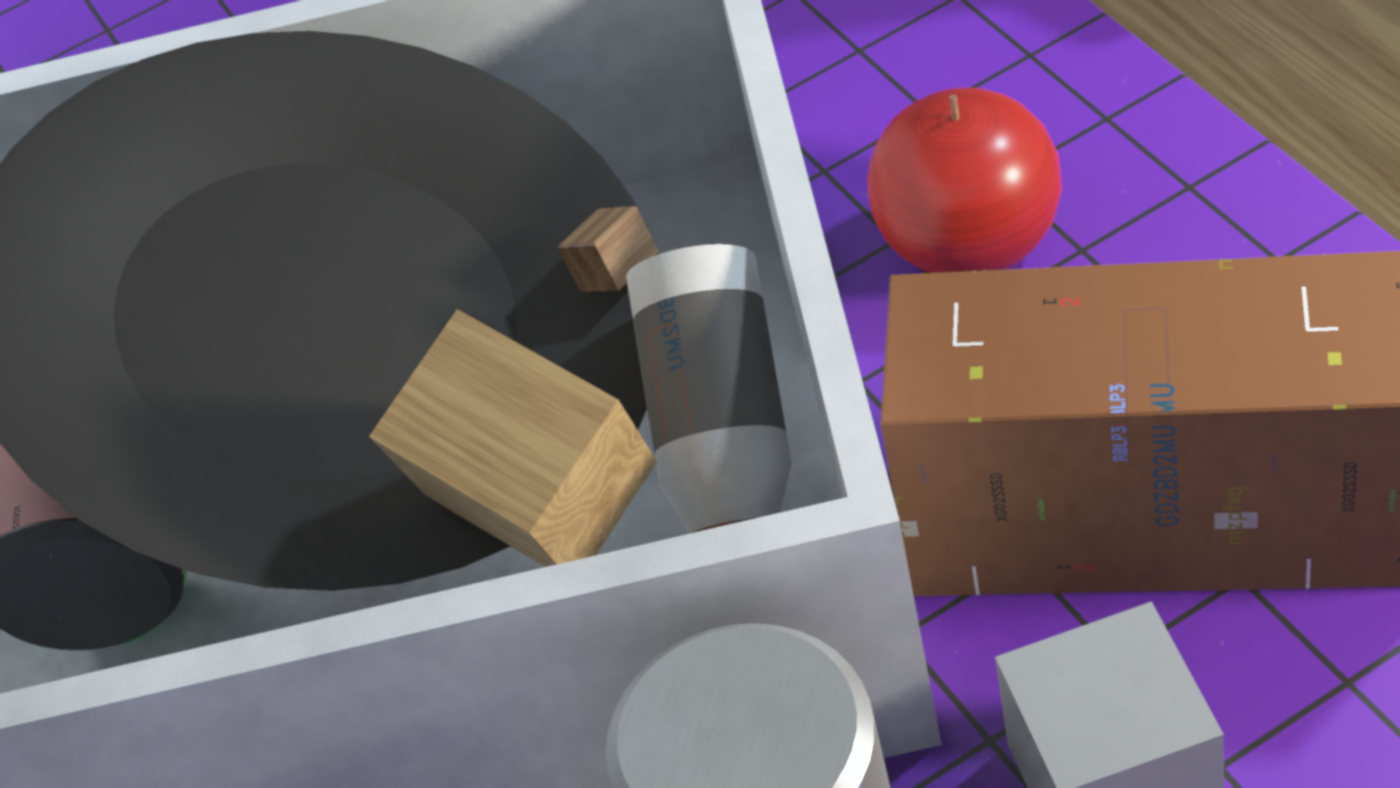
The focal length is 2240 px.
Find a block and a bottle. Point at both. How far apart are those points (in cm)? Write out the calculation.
Block: pixel (515, 444), depth ≈ 64.8 cm
Bottle: pixel (710, 384), depth ≈ 70.4 cm
Difference in the image plane ≈ 5.9 cm
Depth difference = 70.4 - 64.8 = 5.6 cm
Straight-line distance = √(difference in the image plane² + depth difference²) = √(5.9² + 5.6²) = 8.1 cm
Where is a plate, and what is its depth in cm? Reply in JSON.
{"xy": [282, 295], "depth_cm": 75.5}
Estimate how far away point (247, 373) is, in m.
0.735
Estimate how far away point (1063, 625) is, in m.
0.740
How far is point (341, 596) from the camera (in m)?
0.799
